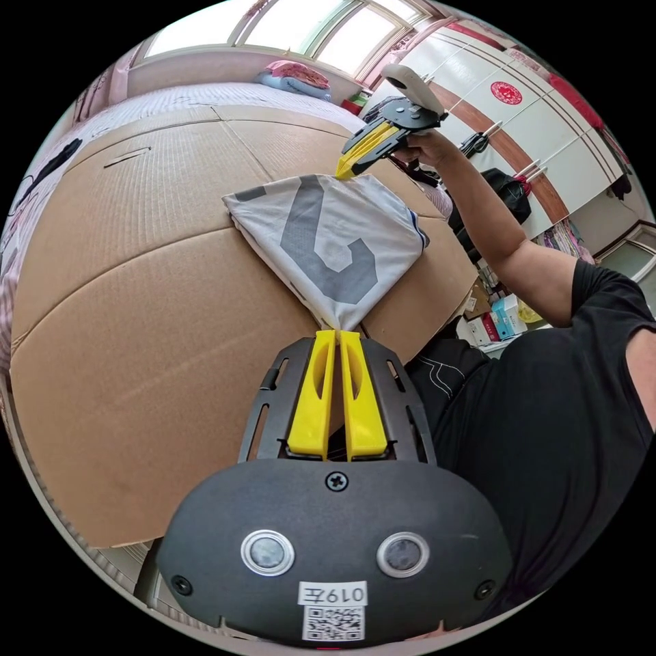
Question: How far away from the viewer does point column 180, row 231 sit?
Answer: 6.4 inches or so.

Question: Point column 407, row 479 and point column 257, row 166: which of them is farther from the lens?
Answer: That would be point column 257, row 166.

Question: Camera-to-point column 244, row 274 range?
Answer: The camera is 7.5 inches from point column 244, row 274.

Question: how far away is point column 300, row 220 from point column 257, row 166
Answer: About 7.3 inches.

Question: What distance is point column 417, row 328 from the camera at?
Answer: I'd estimate 11.7 inches.

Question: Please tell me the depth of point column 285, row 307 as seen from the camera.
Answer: 7.9 inches from the camera.

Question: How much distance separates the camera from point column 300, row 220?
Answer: That's 8.8 inches.

